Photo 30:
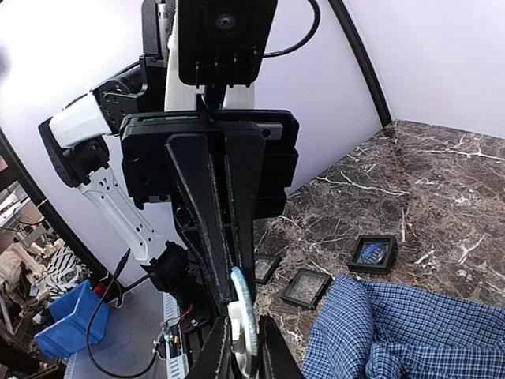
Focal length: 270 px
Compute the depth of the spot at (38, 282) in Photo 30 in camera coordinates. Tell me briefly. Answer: It's 94.1cm away.
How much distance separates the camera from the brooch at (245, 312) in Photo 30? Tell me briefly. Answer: Close to 7.8cm.
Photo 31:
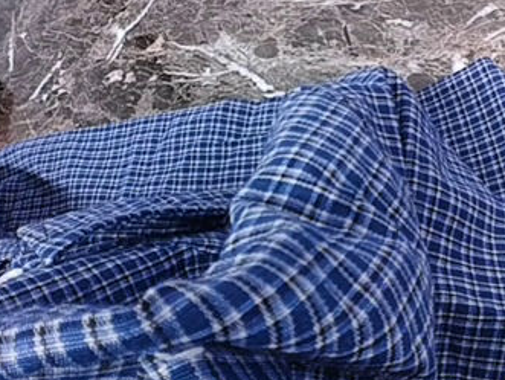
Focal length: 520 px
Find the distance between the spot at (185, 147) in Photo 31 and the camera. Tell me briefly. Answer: Depth: 28.9cm.
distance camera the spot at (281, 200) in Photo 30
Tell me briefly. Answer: 17.0cm from the camera.
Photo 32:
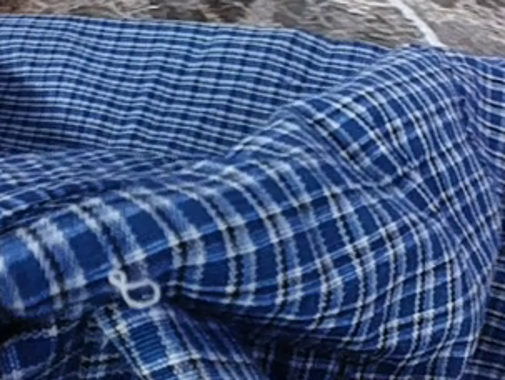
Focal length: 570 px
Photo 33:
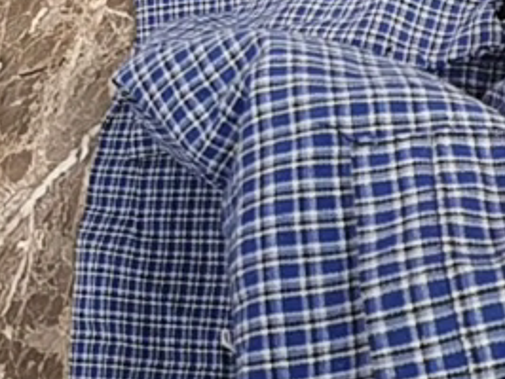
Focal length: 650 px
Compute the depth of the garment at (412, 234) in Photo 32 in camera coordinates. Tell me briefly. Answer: Looks like 10.3cm.
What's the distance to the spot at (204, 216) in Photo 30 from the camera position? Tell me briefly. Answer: The camera is 10.4cm from the spot at (204, 216) in Photo 30.
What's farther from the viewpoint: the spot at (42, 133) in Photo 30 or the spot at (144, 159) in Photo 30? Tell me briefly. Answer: It's the spot at (42, 133) in Photo 30.
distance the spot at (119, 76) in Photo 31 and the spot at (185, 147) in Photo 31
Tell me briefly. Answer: ~9.4cm
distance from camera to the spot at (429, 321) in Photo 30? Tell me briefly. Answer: I'd say 25.9cm.
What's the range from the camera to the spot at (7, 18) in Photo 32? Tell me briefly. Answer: Around 26.5cm.
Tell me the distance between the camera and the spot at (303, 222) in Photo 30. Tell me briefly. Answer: Close to 59.5cm.
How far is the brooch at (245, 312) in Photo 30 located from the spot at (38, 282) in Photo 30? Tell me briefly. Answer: About 133.9cm apart.
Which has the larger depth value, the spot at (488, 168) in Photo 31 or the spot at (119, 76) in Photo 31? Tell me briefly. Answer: The spot at (119, 76) in Photo 31 is farther.
